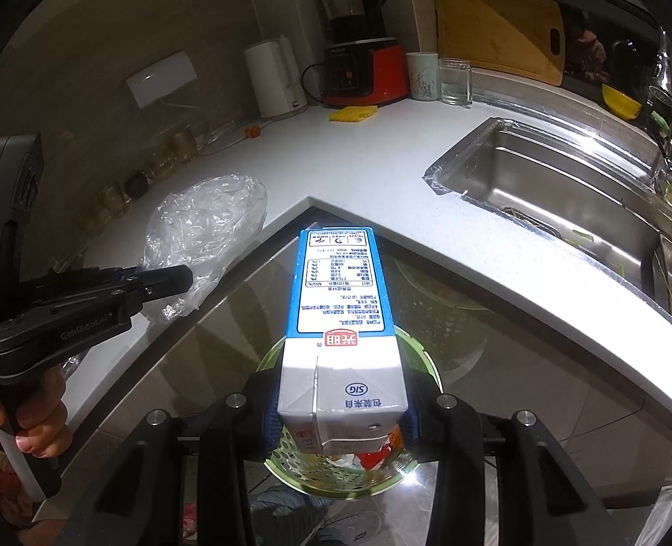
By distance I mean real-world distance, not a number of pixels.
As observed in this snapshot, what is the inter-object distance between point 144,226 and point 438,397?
58.6 cm

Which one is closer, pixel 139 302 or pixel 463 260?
pixel 139 302

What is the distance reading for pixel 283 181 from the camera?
16.19 inches

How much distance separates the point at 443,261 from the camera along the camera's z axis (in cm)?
25.9

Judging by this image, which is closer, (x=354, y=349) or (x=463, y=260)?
(x=354, y=349)

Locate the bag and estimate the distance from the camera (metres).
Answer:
(204, 229), 0.182 metres

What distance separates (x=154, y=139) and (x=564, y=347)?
96.6 cm

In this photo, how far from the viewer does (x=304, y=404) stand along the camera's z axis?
79mm

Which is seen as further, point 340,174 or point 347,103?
point 347,103

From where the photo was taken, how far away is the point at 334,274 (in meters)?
0.12

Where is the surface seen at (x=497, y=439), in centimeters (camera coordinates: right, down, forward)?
(4.8, 4.9, 5.9)

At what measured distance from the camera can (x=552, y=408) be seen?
25.7 cm

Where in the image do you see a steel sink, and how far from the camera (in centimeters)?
[563, 185], 44.4 centimeters

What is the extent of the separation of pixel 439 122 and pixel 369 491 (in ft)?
2.10

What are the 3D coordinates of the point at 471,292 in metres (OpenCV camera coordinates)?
(0.143, 0.020, 0.263)

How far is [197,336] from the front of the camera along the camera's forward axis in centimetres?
33.8

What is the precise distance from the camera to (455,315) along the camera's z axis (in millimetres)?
317

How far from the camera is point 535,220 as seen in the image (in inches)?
20.36

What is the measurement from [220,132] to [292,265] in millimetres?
621
